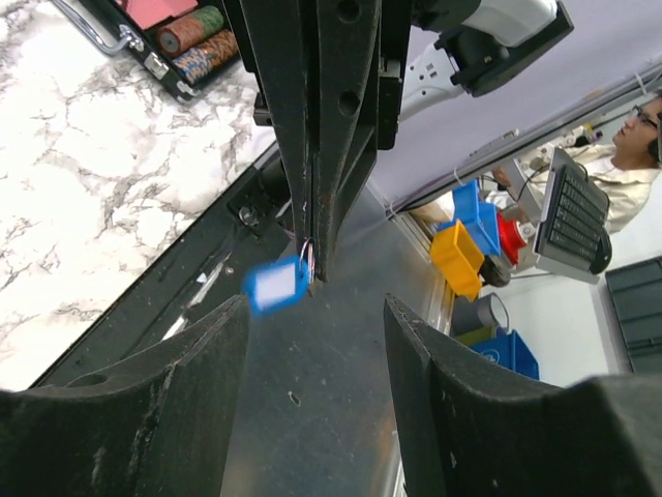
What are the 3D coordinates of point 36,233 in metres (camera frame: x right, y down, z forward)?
(-0.295, -0.020, 0.398)

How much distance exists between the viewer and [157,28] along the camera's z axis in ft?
1.907

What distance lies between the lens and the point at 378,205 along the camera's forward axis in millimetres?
936

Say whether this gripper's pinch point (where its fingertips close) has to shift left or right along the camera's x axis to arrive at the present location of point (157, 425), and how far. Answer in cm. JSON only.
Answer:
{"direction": "left", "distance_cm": 2.6}

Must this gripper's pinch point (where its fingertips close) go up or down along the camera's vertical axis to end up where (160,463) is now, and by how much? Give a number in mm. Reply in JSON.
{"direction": "down", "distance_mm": 20}

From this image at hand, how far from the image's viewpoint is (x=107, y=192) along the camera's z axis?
1.535 ft

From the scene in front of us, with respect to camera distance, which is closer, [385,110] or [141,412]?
[141,412]

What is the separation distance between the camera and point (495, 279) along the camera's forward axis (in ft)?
5.662

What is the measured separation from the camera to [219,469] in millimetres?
112

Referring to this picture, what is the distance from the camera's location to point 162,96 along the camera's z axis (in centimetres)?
57.8

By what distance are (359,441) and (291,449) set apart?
0.142 m

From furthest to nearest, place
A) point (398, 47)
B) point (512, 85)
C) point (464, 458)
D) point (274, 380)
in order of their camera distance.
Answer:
point (512, 85), point (274, 380), point (398, 47), point (464, 458)

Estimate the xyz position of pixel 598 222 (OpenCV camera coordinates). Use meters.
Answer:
(0.534, -0.063, 0.810)

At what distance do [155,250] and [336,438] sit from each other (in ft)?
1.214

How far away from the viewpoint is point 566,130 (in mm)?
733

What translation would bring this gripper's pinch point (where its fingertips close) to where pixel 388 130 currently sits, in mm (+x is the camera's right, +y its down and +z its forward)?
(34, -82, 59)

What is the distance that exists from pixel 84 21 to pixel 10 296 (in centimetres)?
36.7

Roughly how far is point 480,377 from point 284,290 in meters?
0.112

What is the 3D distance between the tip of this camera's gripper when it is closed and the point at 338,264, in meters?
0.599

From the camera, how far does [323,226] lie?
18.0 cm

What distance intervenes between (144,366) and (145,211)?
460 mm

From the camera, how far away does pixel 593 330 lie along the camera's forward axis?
2.347 metres

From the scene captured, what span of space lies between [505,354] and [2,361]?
228.1cm

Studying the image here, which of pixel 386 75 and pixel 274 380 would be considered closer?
pixel 386 75

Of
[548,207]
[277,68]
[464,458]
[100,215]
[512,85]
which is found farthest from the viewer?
[512,85]

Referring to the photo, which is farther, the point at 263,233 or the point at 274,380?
the point at 263,233

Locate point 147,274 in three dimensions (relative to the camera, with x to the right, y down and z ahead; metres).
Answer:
(-0.218, 0.025, 0.471)
